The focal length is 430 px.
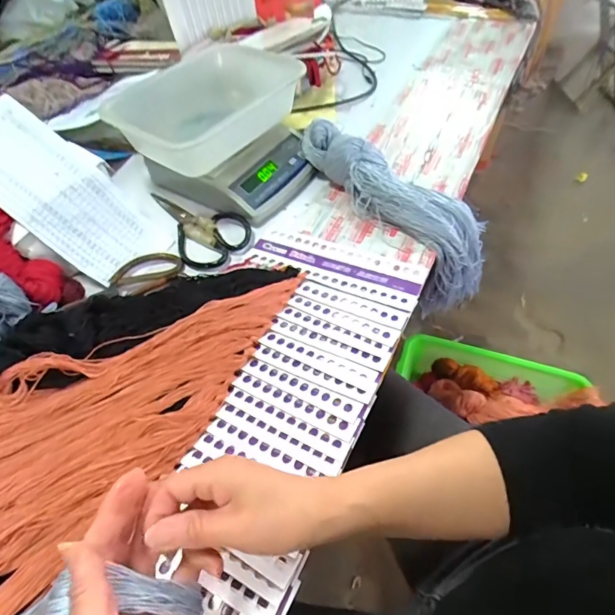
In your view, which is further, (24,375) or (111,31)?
(111,31)

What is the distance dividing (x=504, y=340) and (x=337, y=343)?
0.971 meters

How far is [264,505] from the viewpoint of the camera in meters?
0.268

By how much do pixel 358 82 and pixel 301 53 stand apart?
18.5cm

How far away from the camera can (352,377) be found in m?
0.468

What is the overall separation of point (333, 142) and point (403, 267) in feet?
0.773

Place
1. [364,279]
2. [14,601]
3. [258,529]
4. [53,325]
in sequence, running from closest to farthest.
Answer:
[258,529]
[14,601]
[53,325]
[364,279]

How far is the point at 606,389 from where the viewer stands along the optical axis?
4.641 feet

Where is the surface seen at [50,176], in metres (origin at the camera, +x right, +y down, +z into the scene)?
(-0.337, -0.172, 0.559)

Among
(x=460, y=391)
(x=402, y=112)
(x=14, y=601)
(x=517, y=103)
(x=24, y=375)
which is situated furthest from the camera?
(x=517, y=103)

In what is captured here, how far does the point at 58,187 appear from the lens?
563mm

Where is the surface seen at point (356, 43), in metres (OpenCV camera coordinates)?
(0.118, -0.634, 1.020)

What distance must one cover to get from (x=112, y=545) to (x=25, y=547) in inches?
6.99

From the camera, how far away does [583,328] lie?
1416 mm

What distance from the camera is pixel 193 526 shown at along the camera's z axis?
26.9 centimetres

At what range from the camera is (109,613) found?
228 millimetres

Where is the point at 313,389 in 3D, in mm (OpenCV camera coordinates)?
(6, 90, 465)

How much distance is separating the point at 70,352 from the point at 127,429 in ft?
0.382

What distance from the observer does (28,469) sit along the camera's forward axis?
1.268ft

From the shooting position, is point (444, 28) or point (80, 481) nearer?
point (80, 481)

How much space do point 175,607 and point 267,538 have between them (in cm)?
6.8

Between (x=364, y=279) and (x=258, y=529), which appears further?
(x=364, y=279)

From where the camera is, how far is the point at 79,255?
577mm
